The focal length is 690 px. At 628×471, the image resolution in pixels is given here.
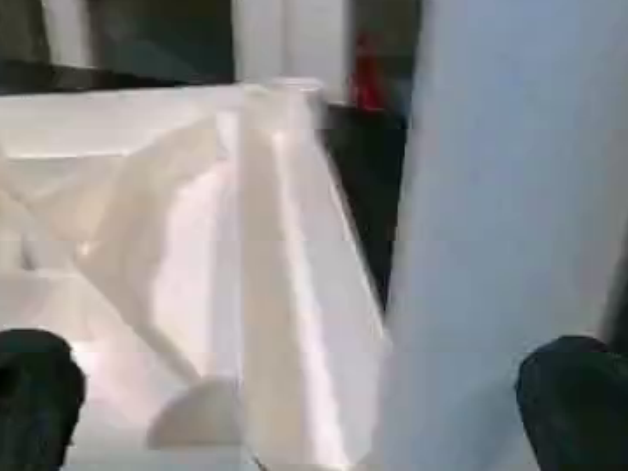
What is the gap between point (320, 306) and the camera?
307 millimetres

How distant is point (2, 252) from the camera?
368 mm

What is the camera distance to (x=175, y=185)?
47.7 cm

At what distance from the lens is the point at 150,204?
1.462 ft

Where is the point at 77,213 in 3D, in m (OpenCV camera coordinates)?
(-0.149, -0.014, 0.421)

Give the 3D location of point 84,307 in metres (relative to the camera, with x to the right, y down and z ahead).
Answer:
(-0.107, 0.033, 0.308)

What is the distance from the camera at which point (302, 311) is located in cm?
30.5

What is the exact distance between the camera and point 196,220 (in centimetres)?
42.7

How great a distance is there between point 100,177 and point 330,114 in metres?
0.301

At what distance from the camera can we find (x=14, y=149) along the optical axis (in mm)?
536

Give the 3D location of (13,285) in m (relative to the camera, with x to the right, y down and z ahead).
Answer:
(-0.138, 0.022, 0.301)

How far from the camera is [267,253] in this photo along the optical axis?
14.11 inches

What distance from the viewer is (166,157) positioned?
50.7 centimetres
